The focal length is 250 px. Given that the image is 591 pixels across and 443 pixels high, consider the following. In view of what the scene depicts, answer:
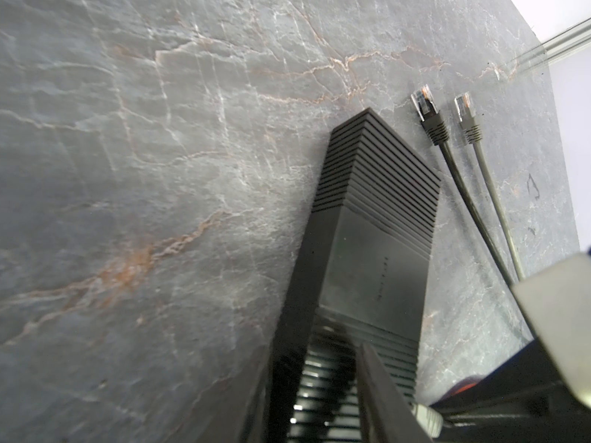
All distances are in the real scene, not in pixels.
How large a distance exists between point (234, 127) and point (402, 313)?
0.358 ft

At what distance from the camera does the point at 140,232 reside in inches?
3.52

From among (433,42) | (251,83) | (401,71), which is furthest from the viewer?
(433,42)

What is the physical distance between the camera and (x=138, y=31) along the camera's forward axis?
0.10 meters

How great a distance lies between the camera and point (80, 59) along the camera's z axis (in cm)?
8.6

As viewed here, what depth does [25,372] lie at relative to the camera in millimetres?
73

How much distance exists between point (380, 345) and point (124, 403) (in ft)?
0.30

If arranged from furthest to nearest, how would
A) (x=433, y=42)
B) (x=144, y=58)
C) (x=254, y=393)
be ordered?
(x=433, y=42)
(x=144, y=58)
(x=254, y=393)

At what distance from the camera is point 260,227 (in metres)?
0.11

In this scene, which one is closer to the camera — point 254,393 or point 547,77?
point 254,393

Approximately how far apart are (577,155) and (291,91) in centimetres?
64.9

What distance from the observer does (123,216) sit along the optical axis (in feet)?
0.29

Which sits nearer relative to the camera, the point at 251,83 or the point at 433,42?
the point at 251,83

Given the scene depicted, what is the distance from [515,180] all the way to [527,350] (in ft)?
0.85

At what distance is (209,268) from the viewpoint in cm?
9.9

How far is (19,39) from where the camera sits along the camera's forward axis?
0.08m

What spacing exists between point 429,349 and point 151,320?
165 millimetres

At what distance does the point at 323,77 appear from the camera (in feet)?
0.47

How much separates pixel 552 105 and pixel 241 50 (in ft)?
2.08

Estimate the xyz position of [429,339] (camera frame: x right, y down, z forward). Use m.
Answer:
(0.090, 0.074, 0.166)

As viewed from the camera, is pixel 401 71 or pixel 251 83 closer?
pixel 251 83

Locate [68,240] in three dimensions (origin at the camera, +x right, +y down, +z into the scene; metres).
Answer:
(-0.068, 0.005, 0.080)

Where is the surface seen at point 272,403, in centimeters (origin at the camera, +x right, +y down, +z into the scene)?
(-0.8, 6.0, 9.0)
